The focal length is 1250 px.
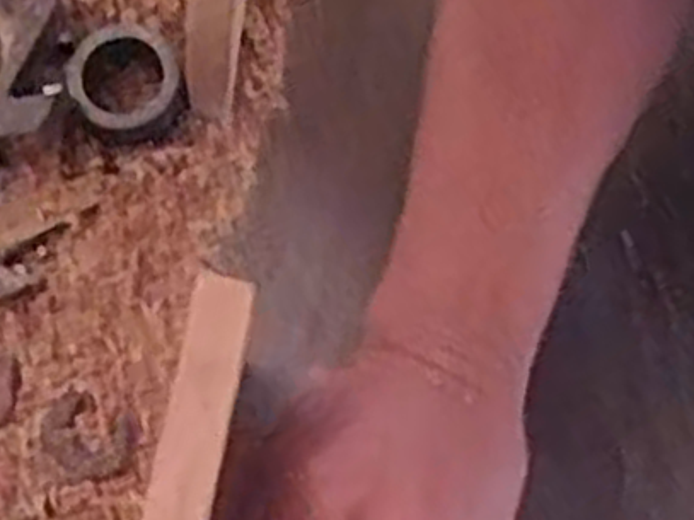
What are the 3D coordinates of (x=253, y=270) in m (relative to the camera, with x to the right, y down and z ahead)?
(-0.040, 0.004, 0.534)

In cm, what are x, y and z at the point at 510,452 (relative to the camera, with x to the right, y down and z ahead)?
(5.7, 6.7, 45.2)

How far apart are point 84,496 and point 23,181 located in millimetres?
133

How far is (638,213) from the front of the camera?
0.546 m

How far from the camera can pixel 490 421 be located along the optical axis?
453mm

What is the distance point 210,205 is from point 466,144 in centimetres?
14.1

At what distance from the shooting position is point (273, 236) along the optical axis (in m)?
0.541

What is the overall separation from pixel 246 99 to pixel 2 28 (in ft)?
0.369

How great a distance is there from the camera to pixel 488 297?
450 millimetres

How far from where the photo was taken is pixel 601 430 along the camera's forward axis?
0.530 meters

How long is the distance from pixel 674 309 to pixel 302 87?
18.5 centimetres

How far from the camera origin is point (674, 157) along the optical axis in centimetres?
54.9

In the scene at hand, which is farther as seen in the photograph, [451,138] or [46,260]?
[46,260]

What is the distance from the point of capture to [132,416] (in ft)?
1.652

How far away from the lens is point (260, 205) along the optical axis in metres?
0.544

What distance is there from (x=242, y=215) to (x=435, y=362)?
0.424ft

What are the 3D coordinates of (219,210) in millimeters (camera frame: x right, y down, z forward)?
(-56, -21, 537)

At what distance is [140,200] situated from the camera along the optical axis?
0.522m

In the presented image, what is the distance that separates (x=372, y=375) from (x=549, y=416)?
0.346 ft
